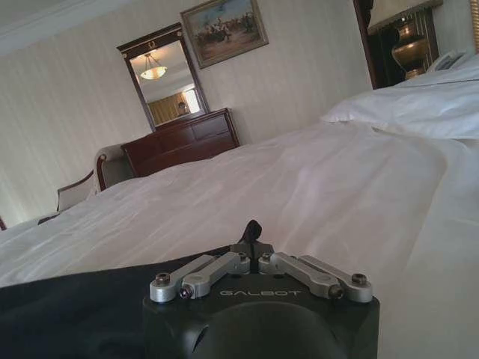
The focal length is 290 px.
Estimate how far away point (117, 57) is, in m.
3.263
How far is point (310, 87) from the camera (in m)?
3.244
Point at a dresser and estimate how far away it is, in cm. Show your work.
Pixel: (180, 141)
Endpoints: (126, 157), (233, 127)
Size in the image = √((233 - 126)² + (157 - 127)²) = 111 px
Actual size ≈ 115.2 cm
Depth = focal length · actual size / size in the image = 290 · 115.2 / 111 = 301.0 cm
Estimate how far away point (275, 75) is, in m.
3.235
